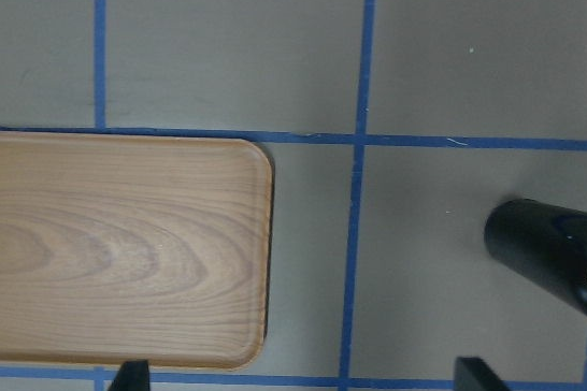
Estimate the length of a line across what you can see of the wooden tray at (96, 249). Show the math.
Physical size ≈ 22.5 cm
Edge pixels: (98, 362), (107, 136)
Size in the image = √((107 - 98)² + (362 - 136)²) = 226 px
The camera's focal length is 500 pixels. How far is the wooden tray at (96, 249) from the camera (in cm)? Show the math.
Depth = focal length · physical size / size in the image = 500 · 22.5 / 226 = 49.8 cm
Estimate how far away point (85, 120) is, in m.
0.468
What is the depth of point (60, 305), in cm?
48.8
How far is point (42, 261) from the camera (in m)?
0.483
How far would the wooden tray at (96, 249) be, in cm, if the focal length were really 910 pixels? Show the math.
Depth = focal length · physical size / size in the image = 910 · 22.5 / 226 = 90.6 cm
